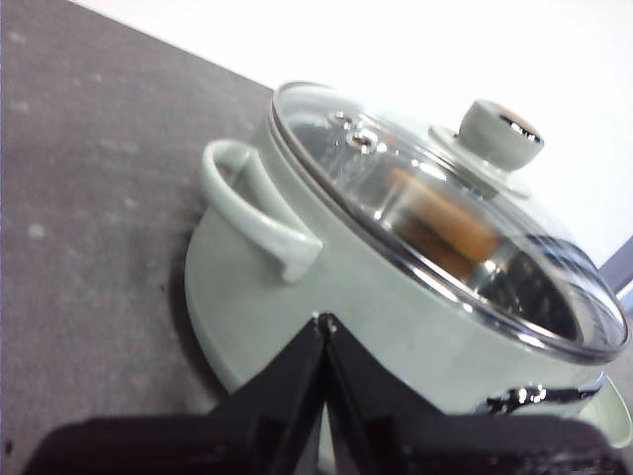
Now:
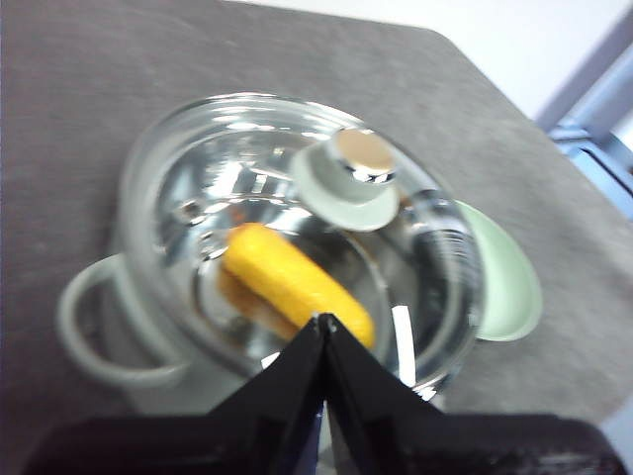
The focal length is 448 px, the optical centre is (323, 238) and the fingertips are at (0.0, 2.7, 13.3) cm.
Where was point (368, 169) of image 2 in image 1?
[523, 126]
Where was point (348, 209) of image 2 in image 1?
[491, 169]
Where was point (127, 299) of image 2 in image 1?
[261, 178]
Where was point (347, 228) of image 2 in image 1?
[492, 181]
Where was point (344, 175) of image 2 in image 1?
[501, 124]
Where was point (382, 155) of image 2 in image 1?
[530, 126]
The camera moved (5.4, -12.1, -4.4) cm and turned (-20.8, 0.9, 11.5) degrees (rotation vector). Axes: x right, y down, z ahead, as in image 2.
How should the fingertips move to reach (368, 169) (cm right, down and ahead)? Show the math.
In image 1: (523, 126)
Lens distortion: small
Without the rotation = (523, 126) rotated by (20.8, -0.9, -11.5) degrees = (504, -120)
Disparity in y = -120 - 169 = -289 px
Pixels from centre = -120 - 238 = -358 px
Depth = (focal length × move down - pixels from centre × move ahead) / disparity = (448 × (-12.1) - (-358) × (-4.4)) / (-289) = (-5420.8 - 1575.2) / (-289) = -6996 / (-289) = 24.2 cm
Right of the camera = (x - centre x) × depth / focal length = (368 - 323) × 24.2 / 448 = 2.4 cm
Down from the camera = (y - centre y) × depth / focal length = (169 - 238) × 24.2 / 448 = -3.7 cm
Offset = (right, down, depth) - fingertips = (2.4, -3.7, 24.2) - (0.0, 2.7, 13.3) = (2.4, -6.4, 10.9) cm
Between the fingers? no
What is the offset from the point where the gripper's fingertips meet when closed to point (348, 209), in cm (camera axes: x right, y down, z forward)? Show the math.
In image 1: (491, 169)
Lens distortion: small
Without the rotation = (491, 169) rotated by (20.8, -0.9, -11.5) degrees = (470, -53)
Disparity in y = -53 - 209 = -262 px
Pixels from centre = -53 - 238 = -291 px
Depth = (focal length × move down - pixels from centre × move ahead) / disparity = (448 × (-12.1) - (-291) × (-4.4)) / (-262) = (-5420.8 - 1280.4) / (-262) = -6701.2 / (-262) = 25.6 cm
Right of the camera = (x - centre x) × depth / focal length = (348 - 323) × 25.6 / 448 = 1.4 cm
Down from the camera = (y - centre y) × depth / focal length = (209 - 238) × 25.6 / 448 = -1.7 cm
Offset = (right, down, depth) - fingertips = (1.4, -1.7, 25.6) - (0.0, 2.7, 13.3) = (1.4, -4.4, 12.3) cm
Between the fingers? no
